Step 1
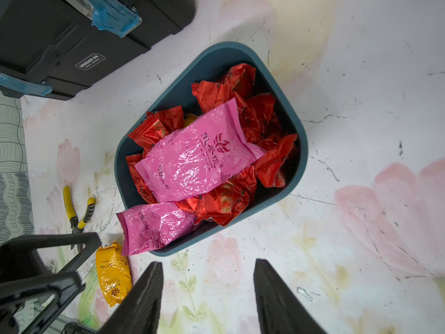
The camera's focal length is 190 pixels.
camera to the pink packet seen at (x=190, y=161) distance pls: About 17.6 cm.
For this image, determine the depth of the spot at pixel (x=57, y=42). About 24.5 cm.
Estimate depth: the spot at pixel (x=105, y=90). About 37.5 cm.
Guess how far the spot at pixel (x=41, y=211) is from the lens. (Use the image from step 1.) About 52.0 cm.
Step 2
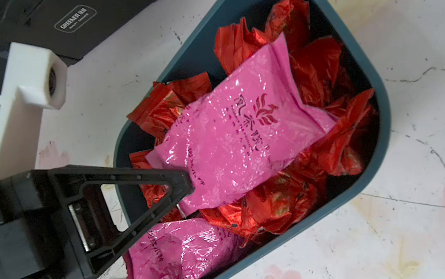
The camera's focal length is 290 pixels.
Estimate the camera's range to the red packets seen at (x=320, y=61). About 19.5 cm.
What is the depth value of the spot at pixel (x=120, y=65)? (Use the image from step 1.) About 33.8 cm.
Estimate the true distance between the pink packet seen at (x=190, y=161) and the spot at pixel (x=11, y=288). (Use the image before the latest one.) About 14.5 cm.
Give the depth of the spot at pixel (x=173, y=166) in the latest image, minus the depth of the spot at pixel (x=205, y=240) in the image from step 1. -8.2 cm.
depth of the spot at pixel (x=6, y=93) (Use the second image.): About 19.0 cm.
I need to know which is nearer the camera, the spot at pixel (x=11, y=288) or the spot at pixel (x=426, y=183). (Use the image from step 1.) The spot at pixel (x=11, y=288).
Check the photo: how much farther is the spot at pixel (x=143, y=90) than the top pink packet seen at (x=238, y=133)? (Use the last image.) About 22.0 cm.
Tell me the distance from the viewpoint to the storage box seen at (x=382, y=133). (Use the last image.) About 15.0 cm.
